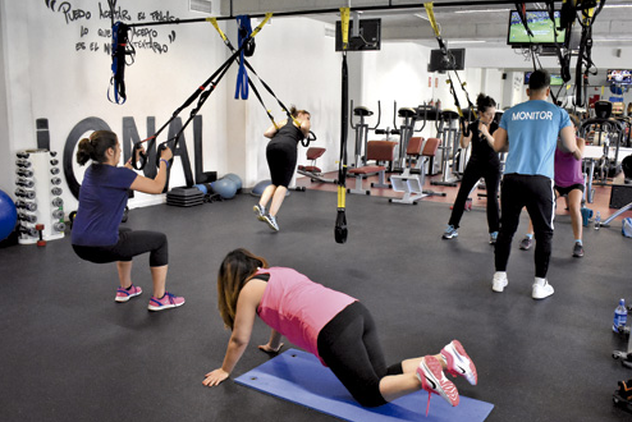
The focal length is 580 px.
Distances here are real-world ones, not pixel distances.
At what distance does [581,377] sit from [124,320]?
2381mm

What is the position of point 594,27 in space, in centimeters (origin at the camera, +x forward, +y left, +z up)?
(965, -468, 308)

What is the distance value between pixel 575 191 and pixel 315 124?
5422 millimetres

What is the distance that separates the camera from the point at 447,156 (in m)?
8.88

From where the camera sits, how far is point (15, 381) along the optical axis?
255 centimetres

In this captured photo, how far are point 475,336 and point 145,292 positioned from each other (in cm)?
208

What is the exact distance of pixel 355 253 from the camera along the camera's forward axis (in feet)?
15.7

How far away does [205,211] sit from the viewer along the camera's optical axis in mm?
6575

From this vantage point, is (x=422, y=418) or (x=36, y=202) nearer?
(x=422, y=418)

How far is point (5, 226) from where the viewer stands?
4783 mm

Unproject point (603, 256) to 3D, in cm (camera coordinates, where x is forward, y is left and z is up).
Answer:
(476, -240, -38)

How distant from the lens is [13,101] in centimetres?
511

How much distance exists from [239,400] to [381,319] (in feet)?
3.92

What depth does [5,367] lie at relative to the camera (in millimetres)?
2689

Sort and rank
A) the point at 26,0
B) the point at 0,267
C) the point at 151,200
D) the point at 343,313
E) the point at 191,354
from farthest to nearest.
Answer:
the point at 151,200 > the point at 26,0 > the point at 0,267 > the point at 191,354 > the point at 343,313

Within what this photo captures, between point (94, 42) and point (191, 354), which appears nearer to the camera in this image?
point (191, 354)

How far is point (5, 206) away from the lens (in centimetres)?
478

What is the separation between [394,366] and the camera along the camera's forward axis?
7.10 feet

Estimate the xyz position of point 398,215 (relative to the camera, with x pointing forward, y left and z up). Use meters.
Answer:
(6.49, -0.93, -0.05)

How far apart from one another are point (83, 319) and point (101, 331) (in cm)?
25

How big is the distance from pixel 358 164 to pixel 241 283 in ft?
26.7

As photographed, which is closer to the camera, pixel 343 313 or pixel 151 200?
pixel 343 313

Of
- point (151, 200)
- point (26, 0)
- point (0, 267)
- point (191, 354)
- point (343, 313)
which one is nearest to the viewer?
point (343, 313)
